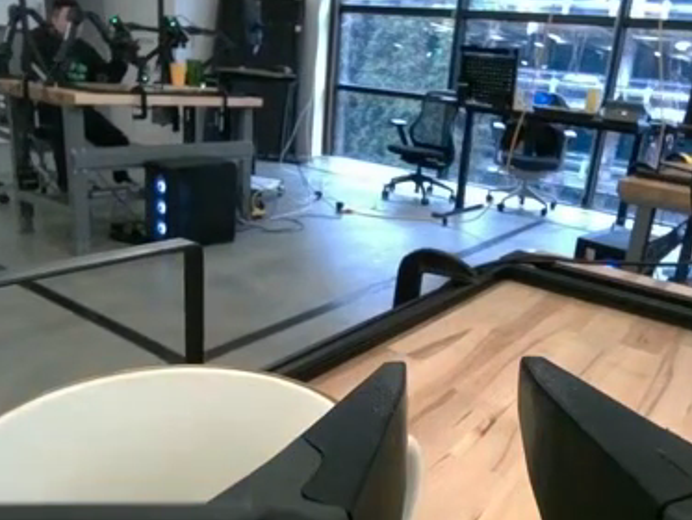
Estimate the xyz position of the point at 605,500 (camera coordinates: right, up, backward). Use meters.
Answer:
(0.030, -0.028, -0.066)

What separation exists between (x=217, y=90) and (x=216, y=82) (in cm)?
35.4

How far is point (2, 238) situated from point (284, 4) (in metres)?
2.867

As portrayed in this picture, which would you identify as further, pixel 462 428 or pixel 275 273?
pixel 275 273

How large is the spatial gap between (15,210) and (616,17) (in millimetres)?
3987

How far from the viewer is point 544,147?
4.224m

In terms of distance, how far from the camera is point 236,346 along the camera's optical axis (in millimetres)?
2201

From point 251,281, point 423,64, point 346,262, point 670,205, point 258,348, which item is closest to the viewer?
point 670,205

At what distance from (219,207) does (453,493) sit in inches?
118.73

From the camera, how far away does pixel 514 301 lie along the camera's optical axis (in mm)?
712

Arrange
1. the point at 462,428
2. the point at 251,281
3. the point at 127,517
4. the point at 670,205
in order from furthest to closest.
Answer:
the point at 251,281 > the point at 670,205 > the point at 462,428 > the point at 127,517

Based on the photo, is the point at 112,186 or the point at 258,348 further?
the point at 112,186

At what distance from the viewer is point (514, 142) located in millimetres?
4241

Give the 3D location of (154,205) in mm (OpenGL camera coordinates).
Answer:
(-935, 268, -3089)

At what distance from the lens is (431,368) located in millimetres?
535

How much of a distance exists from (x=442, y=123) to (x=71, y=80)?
251.0 centimetres

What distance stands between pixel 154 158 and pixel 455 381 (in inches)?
112.21

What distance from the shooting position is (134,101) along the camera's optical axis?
2.752 m

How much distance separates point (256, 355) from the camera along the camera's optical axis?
214.9 centimetres

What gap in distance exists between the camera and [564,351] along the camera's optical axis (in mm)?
583

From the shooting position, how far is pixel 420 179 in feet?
15.095

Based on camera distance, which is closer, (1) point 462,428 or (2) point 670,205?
(1) point 462,428

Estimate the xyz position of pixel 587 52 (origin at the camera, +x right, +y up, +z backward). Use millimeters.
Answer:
(1695, 1453, -4104)
